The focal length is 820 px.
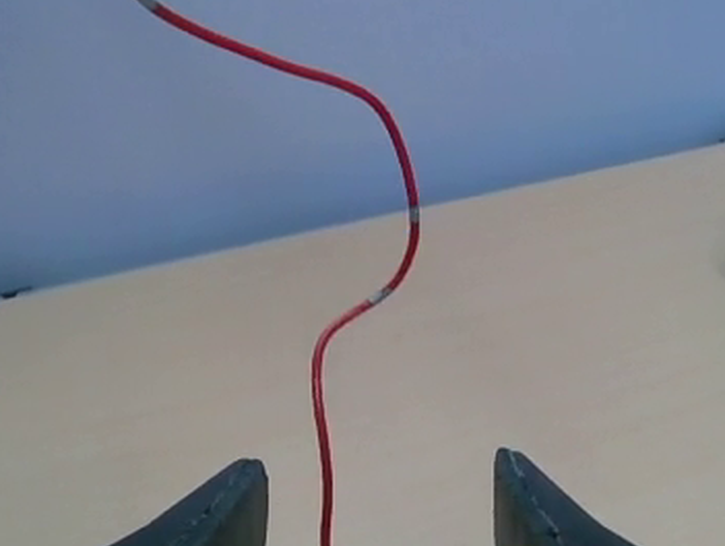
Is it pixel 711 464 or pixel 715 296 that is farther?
pixel 715 296

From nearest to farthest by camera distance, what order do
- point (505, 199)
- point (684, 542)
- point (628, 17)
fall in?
point (684, 542) → point (505, 199) → point (628, 17)

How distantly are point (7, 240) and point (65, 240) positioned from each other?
38 mm

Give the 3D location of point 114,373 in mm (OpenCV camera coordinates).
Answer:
(-143, 59, 478)

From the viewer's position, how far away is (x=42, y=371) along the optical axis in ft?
1.59

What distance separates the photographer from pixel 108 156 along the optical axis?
588 mm

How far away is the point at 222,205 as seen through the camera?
62.9 centimetres

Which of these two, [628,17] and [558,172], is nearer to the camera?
[628,17]

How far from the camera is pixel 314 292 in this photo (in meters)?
0.53

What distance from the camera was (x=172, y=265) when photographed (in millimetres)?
577

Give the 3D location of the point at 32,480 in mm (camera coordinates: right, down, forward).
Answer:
(-166, 104, 409)

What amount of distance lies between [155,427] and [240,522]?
33.2 centimetres

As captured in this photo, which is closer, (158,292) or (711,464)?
(711,464)

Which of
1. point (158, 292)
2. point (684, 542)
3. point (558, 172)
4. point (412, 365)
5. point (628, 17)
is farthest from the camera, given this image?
point (558, 172)

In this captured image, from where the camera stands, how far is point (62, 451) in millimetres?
425

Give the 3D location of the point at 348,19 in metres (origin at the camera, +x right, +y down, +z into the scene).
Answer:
(-0.009, -0.174, 0.590)

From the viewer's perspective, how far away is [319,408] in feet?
1.40

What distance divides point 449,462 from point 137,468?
0.517 ft

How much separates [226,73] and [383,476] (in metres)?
0.32

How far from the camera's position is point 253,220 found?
0.64m

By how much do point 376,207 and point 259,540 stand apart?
1.782 ft

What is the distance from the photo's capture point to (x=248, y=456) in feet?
1.35

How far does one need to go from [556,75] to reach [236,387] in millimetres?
374
